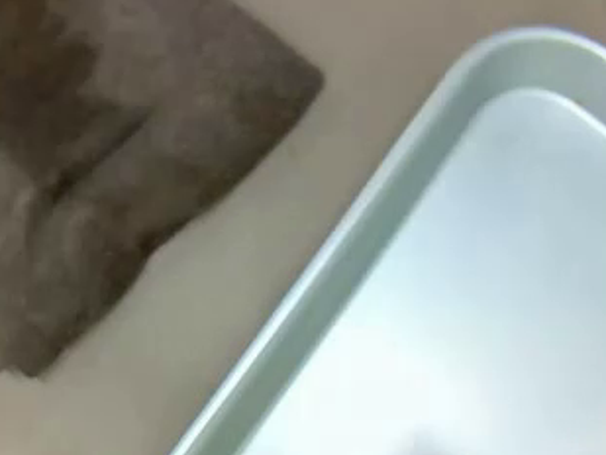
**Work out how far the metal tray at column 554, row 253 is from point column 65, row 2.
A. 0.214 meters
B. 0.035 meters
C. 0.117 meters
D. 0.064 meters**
A

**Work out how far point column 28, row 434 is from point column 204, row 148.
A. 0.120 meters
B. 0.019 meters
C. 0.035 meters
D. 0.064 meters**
A

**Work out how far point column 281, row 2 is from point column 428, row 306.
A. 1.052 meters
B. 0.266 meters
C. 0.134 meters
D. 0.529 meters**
C

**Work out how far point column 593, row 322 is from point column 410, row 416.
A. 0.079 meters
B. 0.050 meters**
A

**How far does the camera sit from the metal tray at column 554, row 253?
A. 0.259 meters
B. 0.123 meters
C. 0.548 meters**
A

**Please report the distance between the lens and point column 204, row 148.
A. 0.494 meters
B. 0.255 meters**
B

